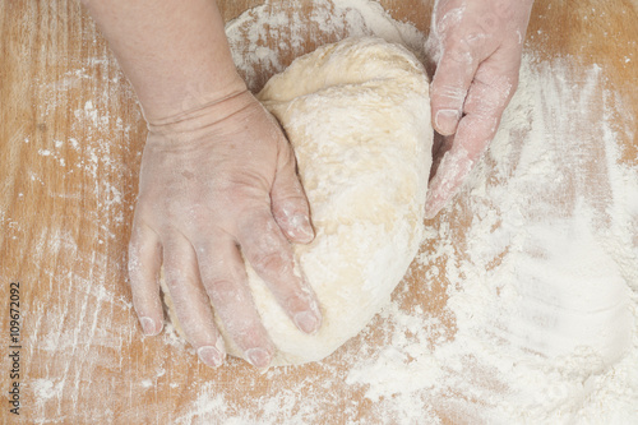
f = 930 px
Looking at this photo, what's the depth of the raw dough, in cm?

63.4 cm.

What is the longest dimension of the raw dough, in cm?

22.5 cm.

